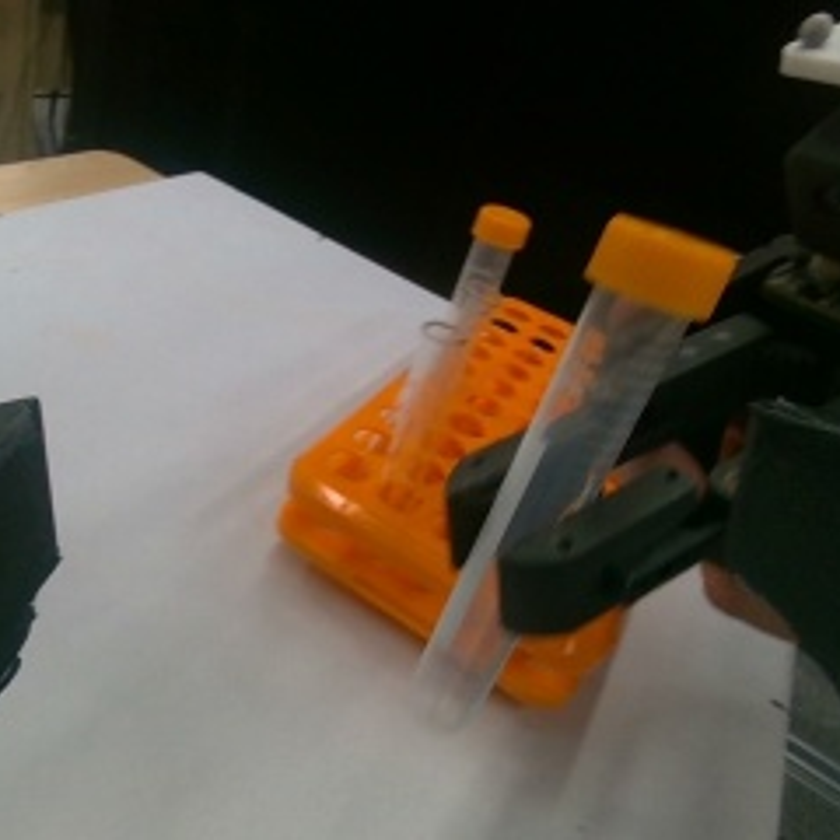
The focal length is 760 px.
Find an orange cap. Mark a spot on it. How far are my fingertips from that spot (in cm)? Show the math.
Where the fingertips would meet: at (378, 433), depth: about 11.2 cm
Orange cap: at (652, 264), depth: about 12.0 cm
Ahead = object depth - fingertip depth = 12.0 - 11.2 = 0.8 cm
Right of the fingertips: about 4.5 cm
Down from the fingertips: about -2.7 cm
Straight-line distance = sqrt(ahead^2 + right^2 + down^2) = sqrt(0.8^2 + 4.5^2 + (-2.7)^2) = 5.3 cm
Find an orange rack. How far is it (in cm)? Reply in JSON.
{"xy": [358, 516], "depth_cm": 27.0}
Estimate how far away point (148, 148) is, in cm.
144.2
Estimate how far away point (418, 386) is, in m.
0.26
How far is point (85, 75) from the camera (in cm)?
136.1
